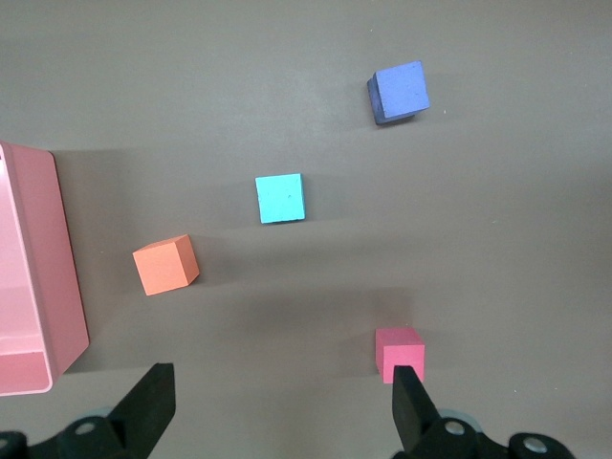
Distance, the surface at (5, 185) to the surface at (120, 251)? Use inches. 7.3 inches
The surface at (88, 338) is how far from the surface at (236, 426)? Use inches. 10.7 inches
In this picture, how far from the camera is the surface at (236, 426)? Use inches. 23.8 inches
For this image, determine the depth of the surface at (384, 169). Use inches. 21.2 inches
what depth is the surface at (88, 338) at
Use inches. 22.4 inches
